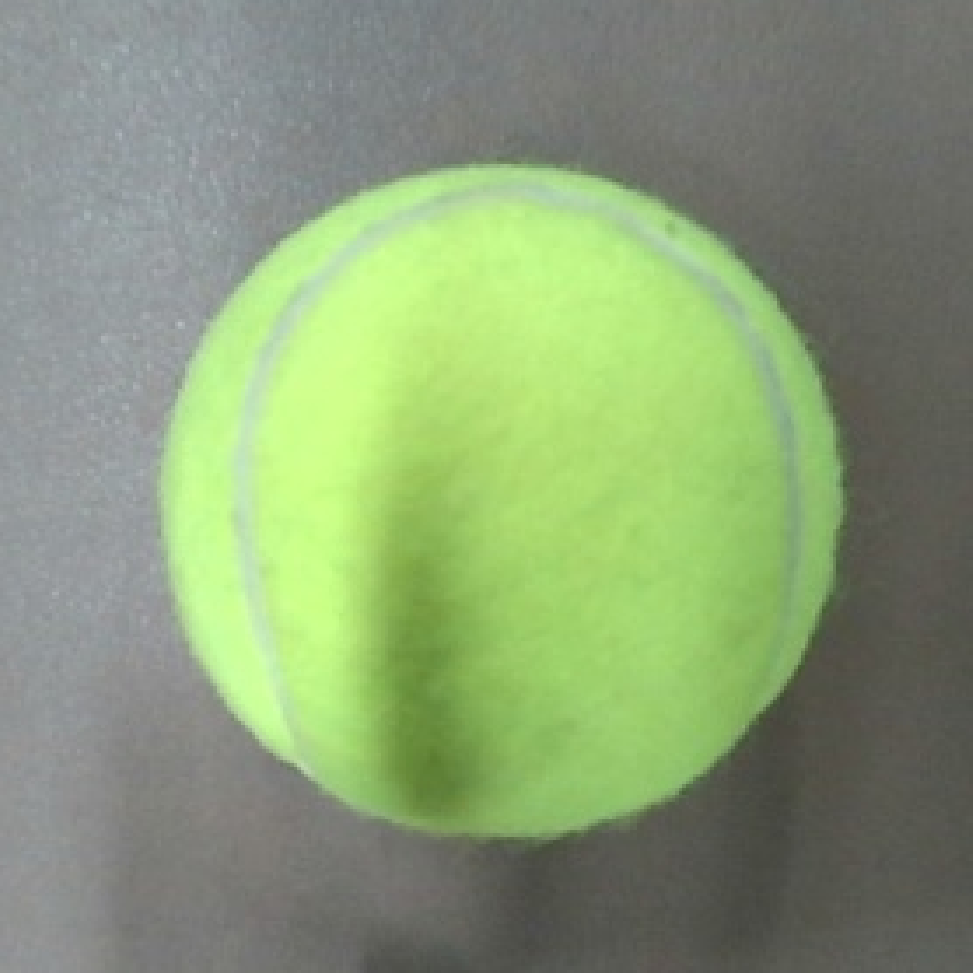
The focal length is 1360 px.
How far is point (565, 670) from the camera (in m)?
0.110
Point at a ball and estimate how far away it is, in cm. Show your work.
Location: (502, 505)
Opposite edges: (259, 742), (740, 262)
Apparent size = sqrt((740 - 259)**2 + (742 - 262)**2) = 680 px
Real size ~ 5.8 cm
Distance = focal length * real size / apparent size = 1360 * 5.8 / 680 = 11.6 cm
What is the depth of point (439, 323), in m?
0.105
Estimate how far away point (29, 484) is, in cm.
15.3
